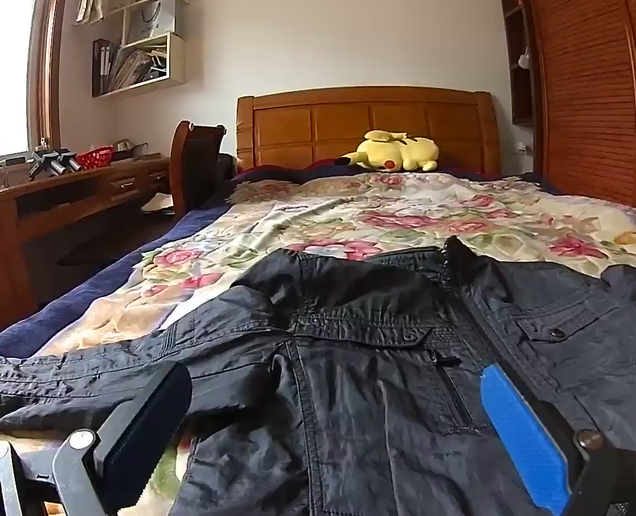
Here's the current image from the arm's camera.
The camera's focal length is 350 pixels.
I'd like the distance from the camera to the dark jacket at [373, 388]. (Unit: mm) A rough figure will do. (Use "n/a" if it's out of view.) Approx. 264 mm
Work out whether pixel [544, 413] or pixel [598, 144] is the more distant one. Pixel [598, 144]
What's the distance from my viewpoint to the wooden headboard at [367, 121], in mm? A rough figure will do. (Use "n/a" if it's out of view.) Approx. 1743 mm
